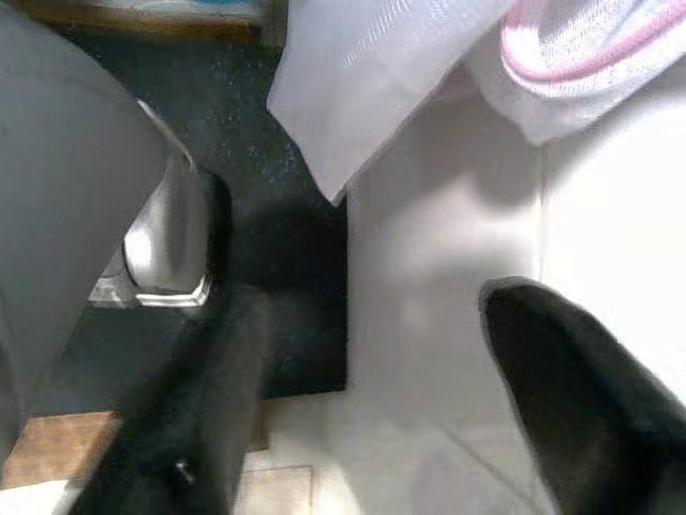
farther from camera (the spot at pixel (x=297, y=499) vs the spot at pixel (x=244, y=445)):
spot at pixel (x=297, y=499)
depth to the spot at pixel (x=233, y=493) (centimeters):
7.3
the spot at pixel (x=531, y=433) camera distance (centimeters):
8.1
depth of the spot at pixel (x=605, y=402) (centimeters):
6.3
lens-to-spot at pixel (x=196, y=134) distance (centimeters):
61.0
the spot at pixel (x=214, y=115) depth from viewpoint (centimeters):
61.4
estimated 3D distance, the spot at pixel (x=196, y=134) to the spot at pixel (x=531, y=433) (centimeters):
61.6
